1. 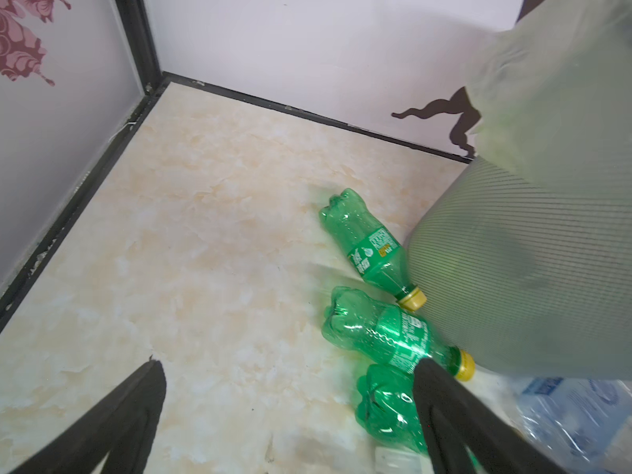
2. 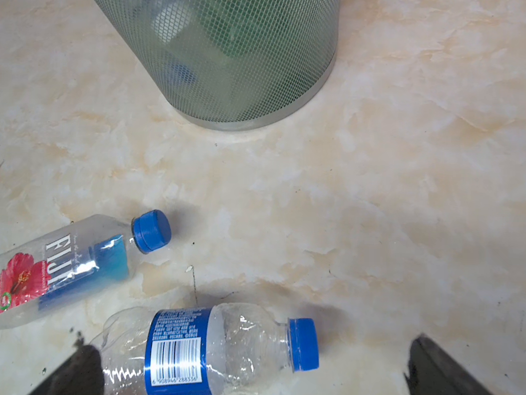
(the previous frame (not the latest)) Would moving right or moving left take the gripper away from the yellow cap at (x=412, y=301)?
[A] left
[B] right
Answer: [A]
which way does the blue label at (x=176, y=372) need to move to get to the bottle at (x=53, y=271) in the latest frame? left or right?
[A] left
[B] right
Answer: [A]
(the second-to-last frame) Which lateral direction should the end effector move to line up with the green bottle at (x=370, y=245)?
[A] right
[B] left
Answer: [A]
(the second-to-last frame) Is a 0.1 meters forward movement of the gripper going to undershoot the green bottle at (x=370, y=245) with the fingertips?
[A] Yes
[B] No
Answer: [A]
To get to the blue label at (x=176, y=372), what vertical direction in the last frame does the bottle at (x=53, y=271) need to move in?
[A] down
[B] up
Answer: [A]
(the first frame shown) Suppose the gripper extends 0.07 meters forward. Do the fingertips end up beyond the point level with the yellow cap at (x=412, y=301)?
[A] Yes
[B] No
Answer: [B]
